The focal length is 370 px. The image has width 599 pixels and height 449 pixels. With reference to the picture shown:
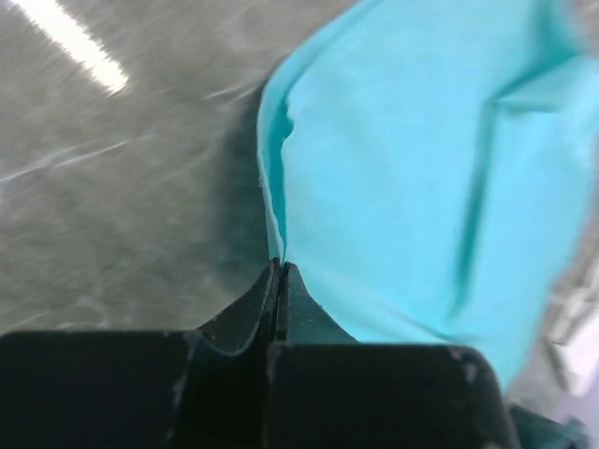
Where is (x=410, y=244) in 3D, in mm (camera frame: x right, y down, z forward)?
(101, 16, 330)

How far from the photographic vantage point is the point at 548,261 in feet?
1.71

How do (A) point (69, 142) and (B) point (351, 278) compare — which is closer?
(A) point (69, 142)

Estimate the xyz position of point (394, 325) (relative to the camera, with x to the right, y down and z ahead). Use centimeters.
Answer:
(9.0, 9.2, 34.0)

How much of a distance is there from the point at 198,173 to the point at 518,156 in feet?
1.17

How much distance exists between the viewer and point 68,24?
0.532ft

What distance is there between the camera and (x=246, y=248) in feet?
0.79

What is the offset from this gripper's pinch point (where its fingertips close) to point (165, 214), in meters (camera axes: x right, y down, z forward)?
(-0.069, -0.025, 0.058)

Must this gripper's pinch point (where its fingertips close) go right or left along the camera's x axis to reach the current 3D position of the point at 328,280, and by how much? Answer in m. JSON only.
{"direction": "right", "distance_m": 0.030}

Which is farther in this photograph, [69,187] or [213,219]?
[213,219]

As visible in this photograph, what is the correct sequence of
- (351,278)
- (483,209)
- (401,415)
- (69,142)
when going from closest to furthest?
(401,415)
(69,142)
(351,278)
(483,209)

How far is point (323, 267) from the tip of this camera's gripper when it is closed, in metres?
0.14

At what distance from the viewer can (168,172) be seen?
0.20 metres

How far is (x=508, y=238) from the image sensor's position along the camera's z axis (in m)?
0.43

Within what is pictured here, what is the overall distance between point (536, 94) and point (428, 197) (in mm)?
150

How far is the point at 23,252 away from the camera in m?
0.17

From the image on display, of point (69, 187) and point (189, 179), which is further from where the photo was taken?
point (189, 179)

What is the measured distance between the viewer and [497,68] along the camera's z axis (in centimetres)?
34.0

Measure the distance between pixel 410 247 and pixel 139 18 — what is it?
26.5 centimetres

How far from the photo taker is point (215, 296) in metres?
0.24

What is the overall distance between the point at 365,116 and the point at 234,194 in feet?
0.37

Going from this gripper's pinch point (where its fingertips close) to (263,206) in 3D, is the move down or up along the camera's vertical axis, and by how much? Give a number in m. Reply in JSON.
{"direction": "up", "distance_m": 0.031}

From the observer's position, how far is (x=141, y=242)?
204mm

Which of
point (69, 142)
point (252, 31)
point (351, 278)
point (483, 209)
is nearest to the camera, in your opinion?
point (69, 142)

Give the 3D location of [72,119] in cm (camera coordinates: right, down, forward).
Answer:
(-10.7, -5.1, 17.2)

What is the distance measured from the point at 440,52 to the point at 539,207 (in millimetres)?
280

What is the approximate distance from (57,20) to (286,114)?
4.89 inches
